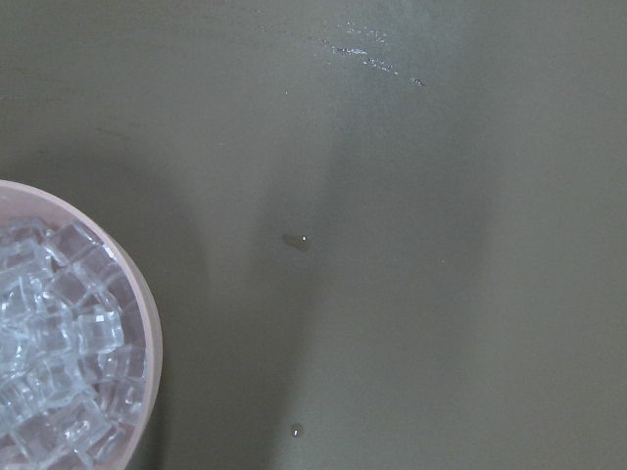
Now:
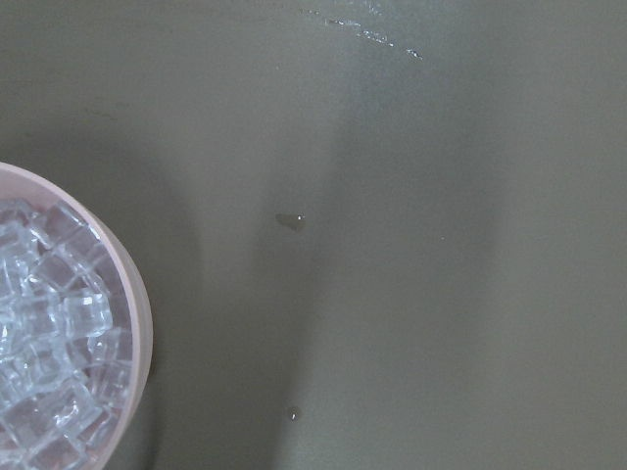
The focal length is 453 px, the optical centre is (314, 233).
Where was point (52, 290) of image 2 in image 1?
[64, 306]
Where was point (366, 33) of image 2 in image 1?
[373, 62]
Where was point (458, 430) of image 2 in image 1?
[457, 448]
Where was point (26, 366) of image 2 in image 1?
[39, 382]
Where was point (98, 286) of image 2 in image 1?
[110, 303]
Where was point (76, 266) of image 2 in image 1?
[90, 284]
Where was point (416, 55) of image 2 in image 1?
[420, 84]
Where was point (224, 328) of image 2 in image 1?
[230, 345]
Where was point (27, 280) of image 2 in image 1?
[41, 297]
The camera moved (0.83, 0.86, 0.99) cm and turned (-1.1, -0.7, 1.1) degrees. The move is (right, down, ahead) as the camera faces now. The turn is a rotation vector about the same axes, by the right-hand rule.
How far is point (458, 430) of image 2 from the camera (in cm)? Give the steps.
Same point in image 1: (457, 448)
Lens distortion: small
Without the rotation = (457, 448) rotated by (1.1, 0.7, -1.1) degrees = (466, 435)
Disparity in x = 466 - 458 = 8 px, too small to triangulate
Depth by eye ≈ 31.1 cm
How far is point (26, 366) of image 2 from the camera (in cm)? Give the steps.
Same point in image 1: (39, 382)
Lens distortion: small
Without the rotation = (39, 382) rotated by (1.1, 0.7, -1.1) degrees = (51, 376)
Disparity in x = 51 - 26 = 25 px
Pixels from centre = 51 - 314 = -263 px
Depth = (focal length · move right - pixels from centre · move ahead) / disparity = (453 · 0.83 - (-263) · 0.99) / 25 = (375.99 - (-260.37)) / 25 = 636.36 / 25 = 25.5 cm
